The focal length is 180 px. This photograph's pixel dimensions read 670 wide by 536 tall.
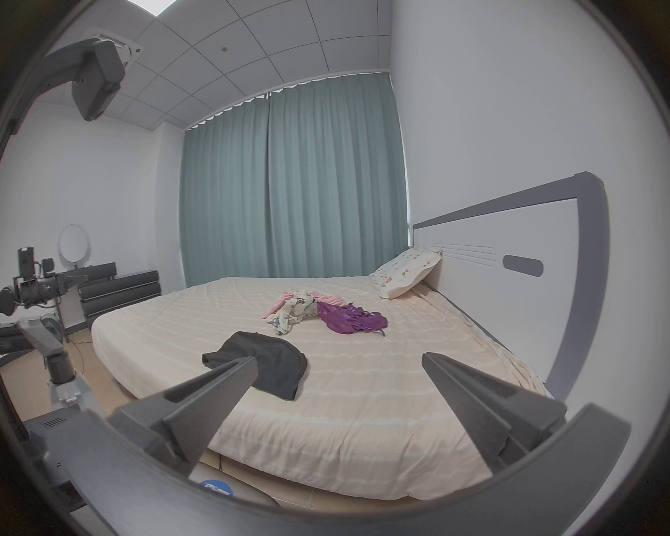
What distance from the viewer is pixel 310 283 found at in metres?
1.500

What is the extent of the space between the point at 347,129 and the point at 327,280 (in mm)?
1721

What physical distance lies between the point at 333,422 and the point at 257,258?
216.7 centimetres

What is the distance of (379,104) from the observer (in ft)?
5.327

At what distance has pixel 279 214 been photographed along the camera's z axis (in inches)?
80.73

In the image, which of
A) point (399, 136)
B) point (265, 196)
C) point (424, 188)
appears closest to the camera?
point (424, 188)

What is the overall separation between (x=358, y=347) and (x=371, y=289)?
26.92 inches

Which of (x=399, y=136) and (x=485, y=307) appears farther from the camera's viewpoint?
(x=399, y=136)

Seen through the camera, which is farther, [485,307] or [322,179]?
[322,179]

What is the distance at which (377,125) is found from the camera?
5.551ft

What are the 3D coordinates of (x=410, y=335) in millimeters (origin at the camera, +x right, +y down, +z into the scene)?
(270, 238, 595)

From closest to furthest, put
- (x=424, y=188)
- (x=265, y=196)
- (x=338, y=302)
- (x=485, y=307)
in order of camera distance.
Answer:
(x=485, y=307)
(x=338, y=302)
(x=424, y=188)
(x=265, y=196)

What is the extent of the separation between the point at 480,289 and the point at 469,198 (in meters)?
0.369

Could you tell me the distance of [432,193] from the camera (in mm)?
1026

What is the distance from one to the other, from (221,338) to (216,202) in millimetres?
2305

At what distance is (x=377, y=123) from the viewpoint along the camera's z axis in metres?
1.685

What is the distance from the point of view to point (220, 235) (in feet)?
7.316

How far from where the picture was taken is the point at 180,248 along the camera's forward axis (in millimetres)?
2391

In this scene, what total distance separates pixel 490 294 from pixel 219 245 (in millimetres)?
2800

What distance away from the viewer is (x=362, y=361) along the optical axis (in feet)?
1.580

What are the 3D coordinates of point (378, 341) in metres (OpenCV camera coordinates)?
(0.150, 0.247, 0.585)

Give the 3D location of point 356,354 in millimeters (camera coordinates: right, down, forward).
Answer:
(68, 260, 520)

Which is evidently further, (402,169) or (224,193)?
(224,193)
